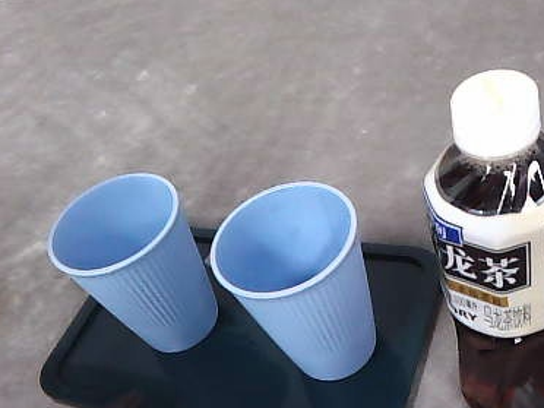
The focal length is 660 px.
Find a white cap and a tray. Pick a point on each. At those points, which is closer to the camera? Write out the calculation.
White cap: at (496, 103), depth ≈ 23.0 cm
Tray: at (233, 388), depth ≈ 42.2 cm
Compare the depths: 23.0 < 42.2
Closer to the camera: white cap
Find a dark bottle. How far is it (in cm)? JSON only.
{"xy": [502, 186], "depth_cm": 24.3}
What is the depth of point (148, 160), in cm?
61.0
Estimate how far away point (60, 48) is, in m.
0.797
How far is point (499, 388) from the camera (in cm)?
33.2
